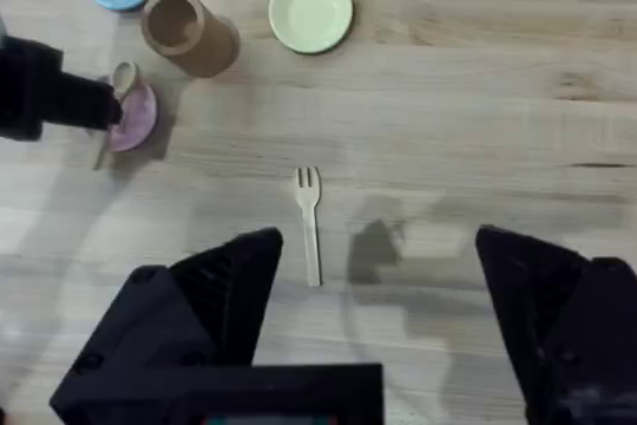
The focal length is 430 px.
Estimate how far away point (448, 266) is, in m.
0.40
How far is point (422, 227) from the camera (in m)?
0.40
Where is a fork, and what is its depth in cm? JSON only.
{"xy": [307, 222], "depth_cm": 40.4}
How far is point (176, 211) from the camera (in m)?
0.42
